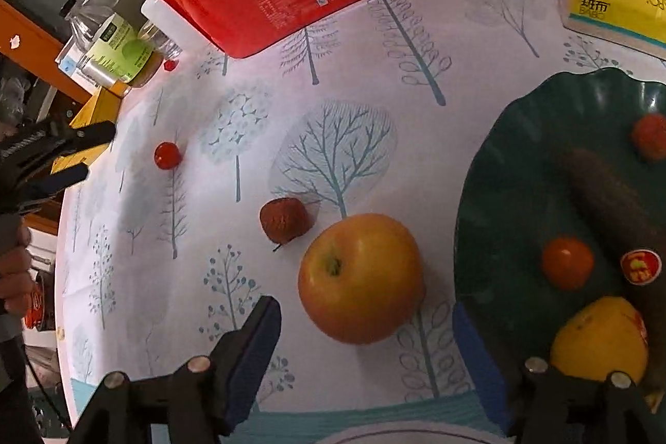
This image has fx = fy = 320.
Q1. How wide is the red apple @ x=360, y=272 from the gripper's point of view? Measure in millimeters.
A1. The true width of the red apple @ x=360, y=272 is 61 mm.

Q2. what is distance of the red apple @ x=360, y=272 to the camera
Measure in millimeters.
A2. The depth at the red apple @ x=360, y=272 is 132 mm.

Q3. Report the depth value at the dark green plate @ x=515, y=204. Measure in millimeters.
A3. The range from the camera to the dark green plate @ x=515, y=204 is 164 mm.

